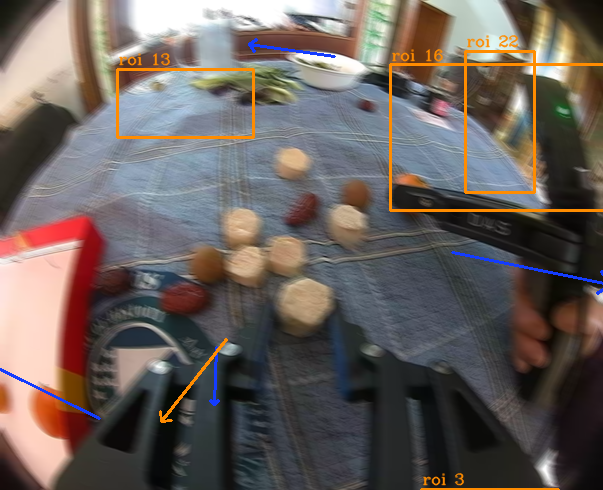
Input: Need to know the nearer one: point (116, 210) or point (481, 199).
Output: Point (481, 199).
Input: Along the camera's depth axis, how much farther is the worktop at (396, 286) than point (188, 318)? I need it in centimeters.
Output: 2.3 cm.
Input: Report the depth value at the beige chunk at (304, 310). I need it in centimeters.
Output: 10.7 cm.
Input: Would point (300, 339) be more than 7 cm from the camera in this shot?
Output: Yes.
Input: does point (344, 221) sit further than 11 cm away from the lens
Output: Yes.
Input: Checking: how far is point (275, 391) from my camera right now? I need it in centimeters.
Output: 10.1 cm.
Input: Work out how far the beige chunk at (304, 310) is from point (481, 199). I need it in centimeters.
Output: 11.6 cm.
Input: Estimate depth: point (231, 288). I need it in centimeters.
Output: 13.1 cm.
